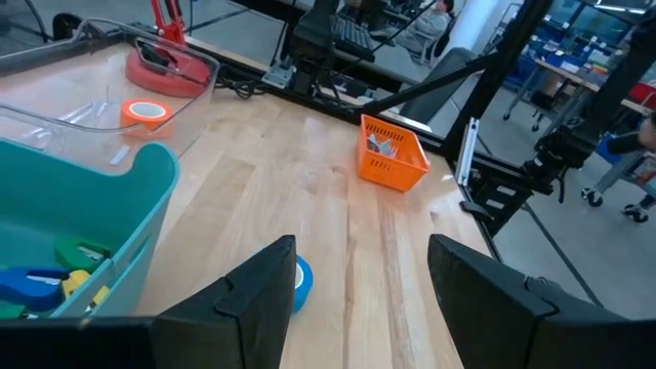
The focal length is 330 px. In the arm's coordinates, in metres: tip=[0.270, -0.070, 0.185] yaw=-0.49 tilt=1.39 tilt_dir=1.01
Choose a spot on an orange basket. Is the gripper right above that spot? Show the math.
Orange basket: at (397, 172)
Spot straight below the gripper: below the image
Error right in the image ~ 0.150 m
Error up in the image ~ 0.378 m
Image right, in the arm's axes = (cos(yaw), sin(yaw)) = (cos(-0.49), sin(-0.49)) = (0.882, -0.471)
Image up, in the arm's axes = (-sin(yaw), cos(yaw)) = (0.471, 0.882)
Move = error right * image right + error up * image up = 0.150 * (0.882, -0.471) + 0.378 * (0.471, 0.882) = (0.310, 0.263) m
New position = tip + move = (0.270, -0.070) + (0.310, 0.263) = (0.580, 0.193) m
Length of the move = sqrt(0.310**2 + 0.263**2) = 0.407 m
Lined up (within 0.02 m)? 0.407 >= 0.02, so no
